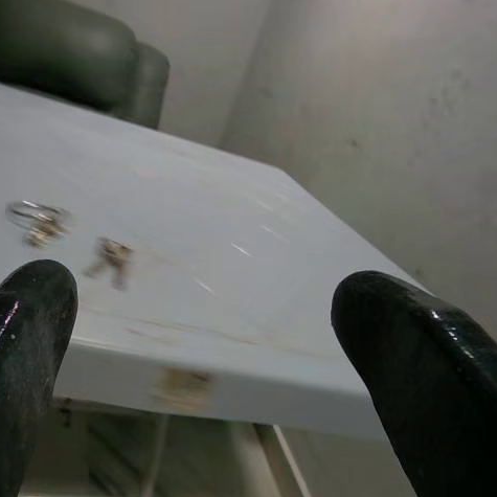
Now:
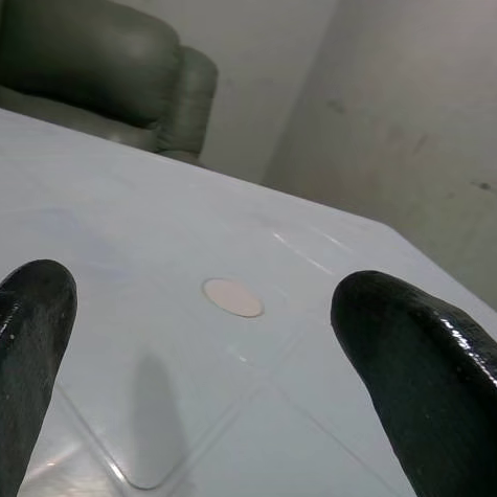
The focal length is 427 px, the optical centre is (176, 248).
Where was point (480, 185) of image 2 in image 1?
[351, 143]
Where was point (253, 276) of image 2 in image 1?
[146, 170]
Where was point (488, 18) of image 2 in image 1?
[360, 20]
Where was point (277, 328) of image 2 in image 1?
[148, 185]
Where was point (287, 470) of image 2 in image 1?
[125, 209]
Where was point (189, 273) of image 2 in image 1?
[104, 163]
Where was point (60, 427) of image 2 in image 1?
[27, 182]
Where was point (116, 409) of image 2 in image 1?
[52, 184]
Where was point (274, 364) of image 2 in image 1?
[137, 191]
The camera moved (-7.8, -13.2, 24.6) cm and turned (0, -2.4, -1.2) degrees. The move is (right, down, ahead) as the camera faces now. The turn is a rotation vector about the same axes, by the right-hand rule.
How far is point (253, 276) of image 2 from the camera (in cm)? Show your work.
Match in image 1: (146, 170)
Lens distortion: small
Without the rotation = (146, 170) rotated by (0, 2.4, 1.2) degrees = (166, 170)
Shift in y = 170 - 276 = -106 px
Pixels from centre = 170 - 248 = -78 px
Depth = (focal length * move down - pixels from centre * move ahead) / shift = (427 * (-13.2) - (-78) * 24.6) / (-106) = (-5636.4 - (-1918.8)) / (-106) = -3717.6 / (-106) = 35.1 cm
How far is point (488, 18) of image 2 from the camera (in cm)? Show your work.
Match in image 1: (360, 20)
Lens distortion: small
Without the rotation = (360, 20) rotated by (0, 2.4, 1.2) degrees = (386, 20)
Shift in x = 386 - 488 = -102 px
Pixels from centre = 386 - 176 = 210 px
Depth = (focal length * move right - pixels from centre * move ahead) / shift = (427 * (-7.8) - 210 * 24.6) / (-102) = (-3330.6 - 5166) / (-102) = -8496.6 / (-102) = 83.3 cm
